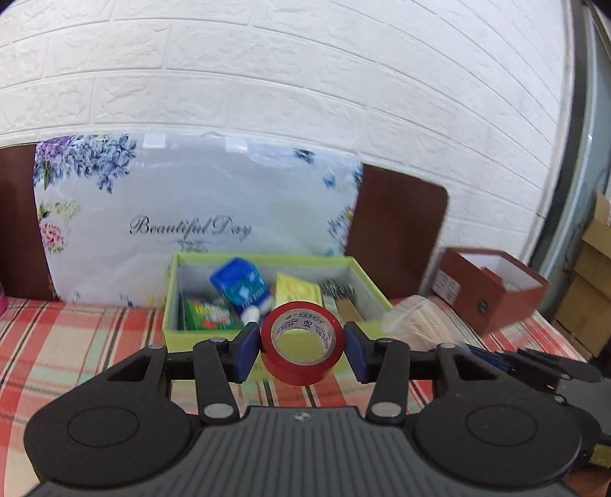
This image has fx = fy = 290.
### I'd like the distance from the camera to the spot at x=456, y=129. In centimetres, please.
about 44.1 cm

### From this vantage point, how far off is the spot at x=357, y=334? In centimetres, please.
about 12.7 cm

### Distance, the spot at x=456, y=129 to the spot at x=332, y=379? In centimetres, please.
about 48.4 cm

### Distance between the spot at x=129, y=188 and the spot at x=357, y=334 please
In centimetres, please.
about 33.1 cm

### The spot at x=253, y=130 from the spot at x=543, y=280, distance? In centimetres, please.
about 72.7 cm

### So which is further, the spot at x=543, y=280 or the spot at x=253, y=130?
the spot at x=543, y=280

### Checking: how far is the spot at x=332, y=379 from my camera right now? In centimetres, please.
about 34.0 cm

